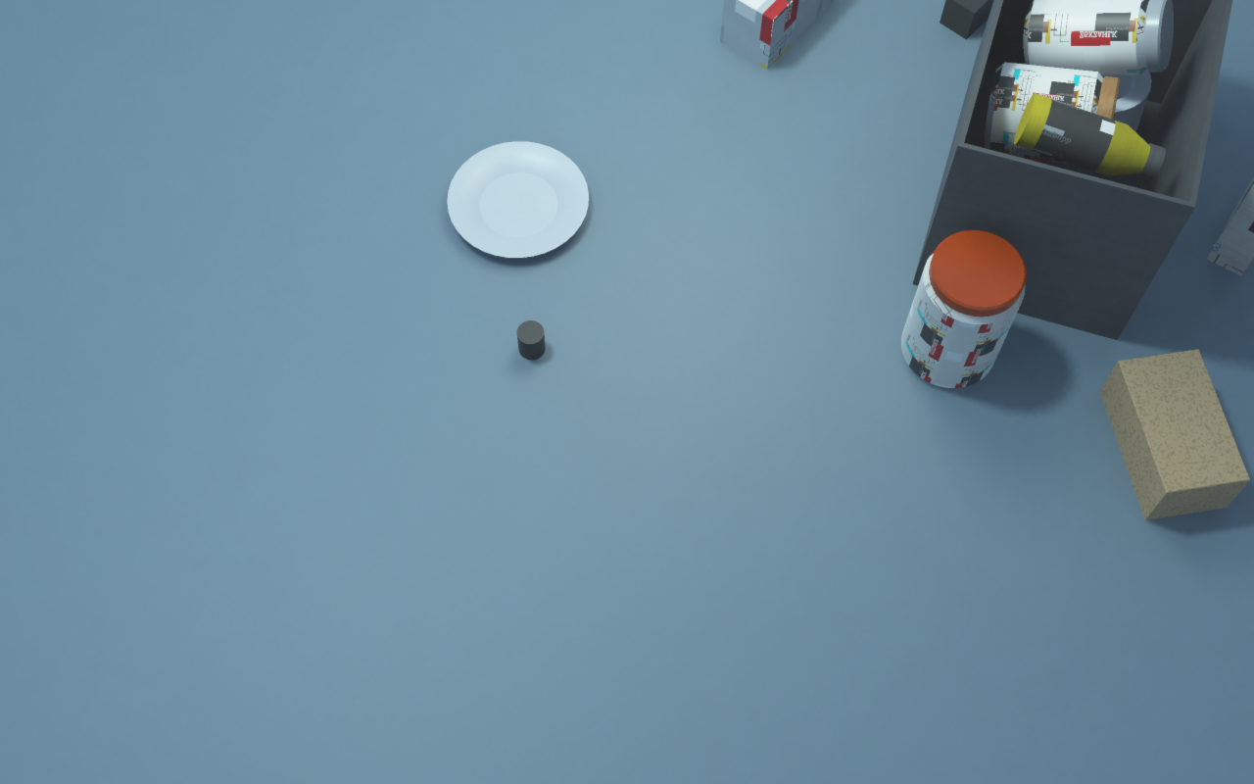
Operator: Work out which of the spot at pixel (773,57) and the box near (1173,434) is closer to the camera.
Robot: The box near (1173,434)
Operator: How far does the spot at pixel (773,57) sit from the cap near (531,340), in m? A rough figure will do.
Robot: 0.4 metres
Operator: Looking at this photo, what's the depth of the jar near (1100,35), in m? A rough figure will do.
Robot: 1.4 metres
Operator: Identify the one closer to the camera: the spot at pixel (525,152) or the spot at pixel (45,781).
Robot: The spot at pixel (45,781)
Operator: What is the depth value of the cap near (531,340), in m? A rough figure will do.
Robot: 1.4 metres
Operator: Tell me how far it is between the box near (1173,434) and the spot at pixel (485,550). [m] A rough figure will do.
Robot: 0.6 metres
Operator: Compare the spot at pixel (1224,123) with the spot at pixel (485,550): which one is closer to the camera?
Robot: The spot at pixel (485,550)
